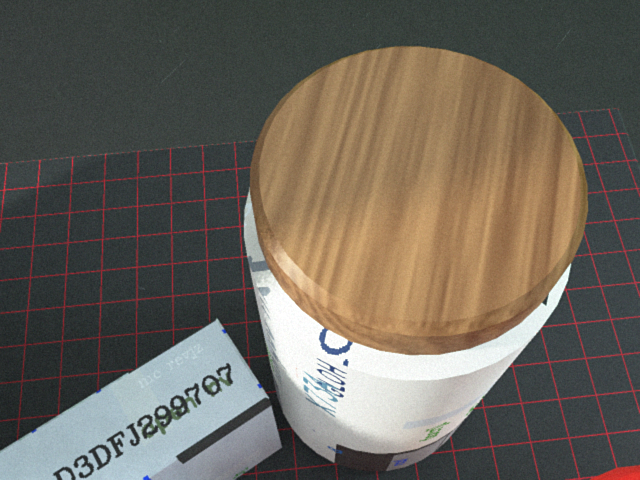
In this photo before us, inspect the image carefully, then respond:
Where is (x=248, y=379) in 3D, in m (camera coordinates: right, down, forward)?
(-0.019, 0.037, 0.190)

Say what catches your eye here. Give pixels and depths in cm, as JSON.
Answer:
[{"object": "jar", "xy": [405, 245], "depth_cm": 12.9}]

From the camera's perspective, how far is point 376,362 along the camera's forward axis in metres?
0.14

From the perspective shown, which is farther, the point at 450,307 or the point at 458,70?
the point at 458,70

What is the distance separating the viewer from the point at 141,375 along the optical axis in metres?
0.19

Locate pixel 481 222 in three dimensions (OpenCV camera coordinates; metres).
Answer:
(0.030, -0.003, 0.131)

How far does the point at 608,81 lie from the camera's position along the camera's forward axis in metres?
1.15

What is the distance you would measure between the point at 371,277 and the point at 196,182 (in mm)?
187

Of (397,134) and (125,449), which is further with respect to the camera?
(125,449)

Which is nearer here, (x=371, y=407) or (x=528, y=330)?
(x=528, y=330)

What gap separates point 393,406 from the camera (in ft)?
0.52

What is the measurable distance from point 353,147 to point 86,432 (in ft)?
0.35

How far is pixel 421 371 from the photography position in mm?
138

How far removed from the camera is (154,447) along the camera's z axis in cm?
18.2

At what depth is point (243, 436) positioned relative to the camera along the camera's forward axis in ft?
0.67

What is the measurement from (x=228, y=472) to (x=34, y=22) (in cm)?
116.6

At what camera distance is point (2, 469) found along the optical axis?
0.588 feet

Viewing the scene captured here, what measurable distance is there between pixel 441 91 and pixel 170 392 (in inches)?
4.15
